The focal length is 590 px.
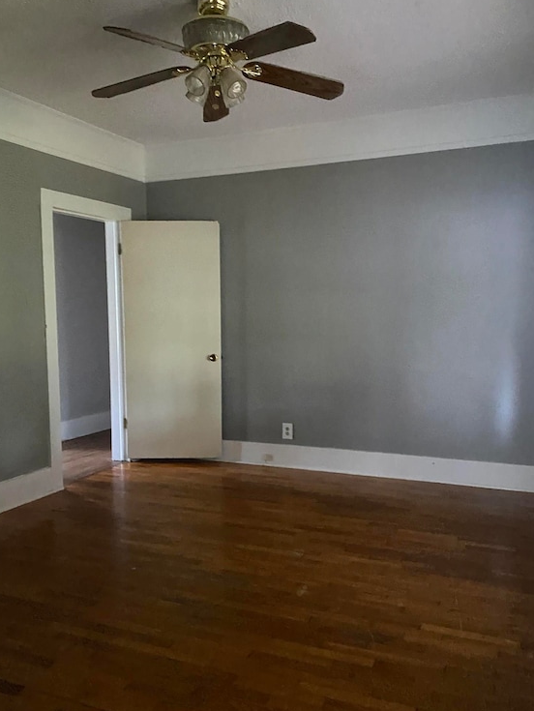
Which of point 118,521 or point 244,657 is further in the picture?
point 118,521

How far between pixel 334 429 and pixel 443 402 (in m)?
0.85

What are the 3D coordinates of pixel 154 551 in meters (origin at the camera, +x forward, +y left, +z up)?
(3.09, 0.59, -1.03)

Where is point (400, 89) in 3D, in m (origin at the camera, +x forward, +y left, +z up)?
(3.75, -0.84, 1.66)

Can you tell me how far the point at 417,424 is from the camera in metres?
4.33

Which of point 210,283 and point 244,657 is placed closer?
point 244,657

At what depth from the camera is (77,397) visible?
6.13 metres

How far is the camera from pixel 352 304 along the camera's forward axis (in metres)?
4.47

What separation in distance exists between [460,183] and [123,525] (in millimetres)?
3170

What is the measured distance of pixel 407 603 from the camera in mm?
2552

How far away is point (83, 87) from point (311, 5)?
1.63m

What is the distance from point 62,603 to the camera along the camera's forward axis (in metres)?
2.58

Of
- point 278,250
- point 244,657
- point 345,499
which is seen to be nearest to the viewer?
point 244,657

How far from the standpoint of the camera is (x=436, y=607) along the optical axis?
2.52 metres

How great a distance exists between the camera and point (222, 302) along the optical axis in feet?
16.2

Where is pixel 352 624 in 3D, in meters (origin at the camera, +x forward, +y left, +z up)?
(2.38, -0.35, -1.09)

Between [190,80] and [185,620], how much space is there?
2.32 meters

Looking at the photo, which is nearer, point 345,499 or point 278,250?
point 345,499

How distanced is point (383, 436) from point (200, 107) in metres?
2.65

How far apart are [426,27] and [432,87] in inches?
34.6

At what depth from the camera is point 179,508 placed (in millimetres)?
3772

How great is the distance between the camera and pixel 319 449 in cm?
464

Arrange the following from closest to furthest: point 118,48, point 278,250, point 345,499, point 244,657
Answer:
point 244,657 < point 118,48 < point 345,499 < point 278,250
